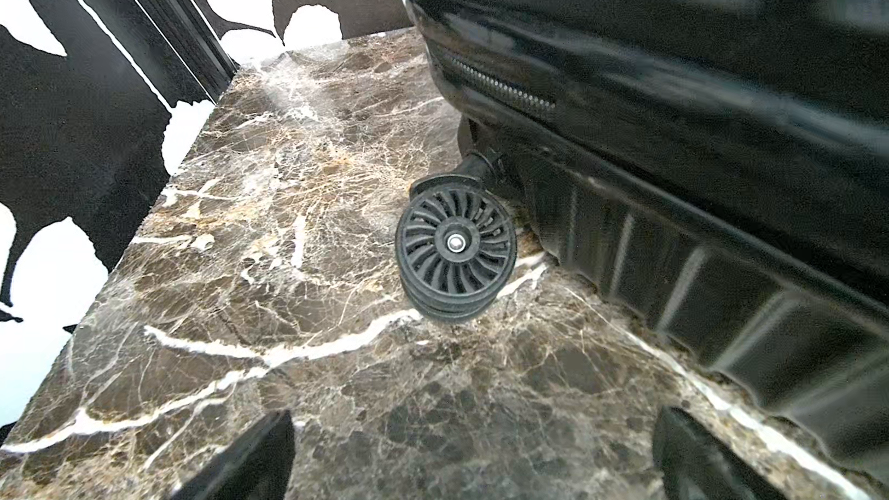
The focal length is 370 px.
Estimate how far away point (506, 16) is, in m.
0.096
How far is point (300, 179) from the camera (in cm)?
26.5
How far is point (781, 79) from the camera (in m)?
0.059
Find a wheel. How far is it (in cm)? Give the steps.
Position in the image: (454, 238)
Edges: (398, 263), (516, 239)
Size in pixels = √((516 − 398)² + (263 − 239)²) = 120 px
Actual size ≈ 5.1 cm
Depth = focal length × actual size / size in pixels = 370 × 5.1 / 120 = 15.7 cm
